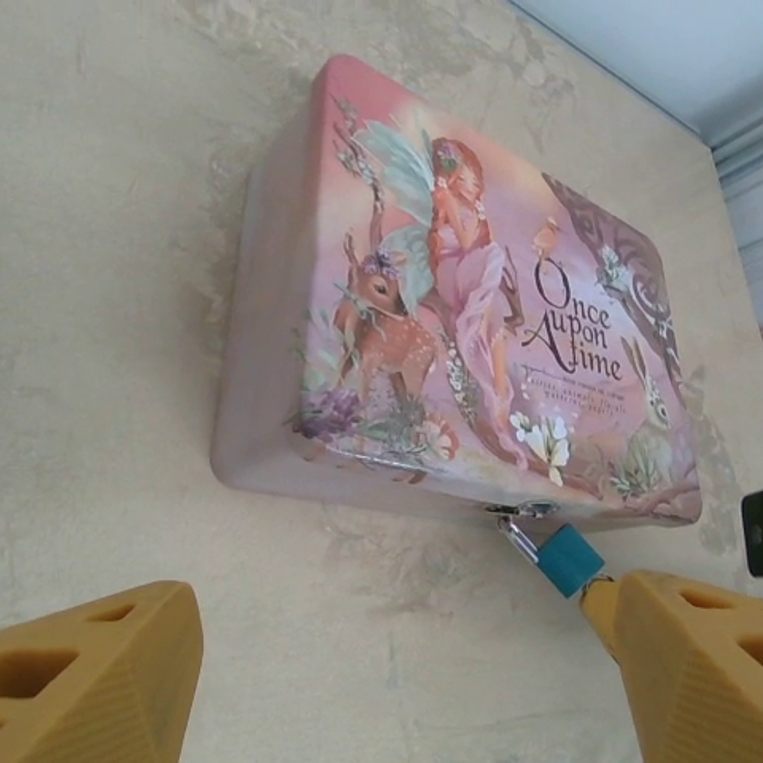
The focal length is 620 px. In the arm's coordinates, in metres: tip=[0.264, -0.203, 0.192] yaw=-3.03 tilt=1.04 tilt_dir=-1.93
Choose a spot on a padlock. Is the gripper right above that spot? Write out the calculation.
Padlock: at (571, 560)
Spot straight below the gripper: (98, 630)
Offset right in the picture ~ 0.179 m
Offset up in the picture ~ 0.032 m
Picture right, in the arm's axes = (cos(yaw), sin(yaw)) = (cos(-3.03), sin(-3.03)) = (-0.994, -0.111)
Picture up, in the arm's axes = (-sin(yaw), cos(yaw)) = (0.111, -0.994)
Move = offset right * picture right + offset up * picture up = 0.179 * (-0.994, -0.111) + 0.032 * (0.111, -0.994) = (-0.174, -0.052) m
New position = tip + move = (0.264, -0.203) + (-0.174, -0.052) = (0.090, -0.255) m
Distance to move = sqrt((-0.174)**2 + (-0.052)**2) = 0.182 m
Lined up (within 0.02 m)? 0.182 >= 0.02, so no
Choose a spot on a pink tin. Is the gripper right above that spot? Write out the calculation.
Pink tin: at (450, 301)
Spot straight below the gripper: (98, 630)
Offset right in the picture ~ 0.093 m
Offset up in the picture ~ 0.128 m
Picture right, in the arm's axes = (cos(yaw), sin(yaw)) = (cos(-3.03), sin(-3.03)) = (-0.994, -0.111)
Picture up, in the arm's axes = (-sin(yaw), cos(yaw)) = (0.111, -0.994)
Move = offset right * picture right + offset up * picture up = 0.093 * (-0.994, -0.111) + 0.128 * (0.111, -0.994) = (-0.078, -0.138) m
New position = tip + move = (0.264, -0.203) + (-0.078, -0.138) = (0.186, -0.341) m
Distance to move = sqrt((-0.078)**2 + (-0.138)**2) = 0.159 m
Lined up (within 0.02 m)? 0.159 >= 0.02, so no
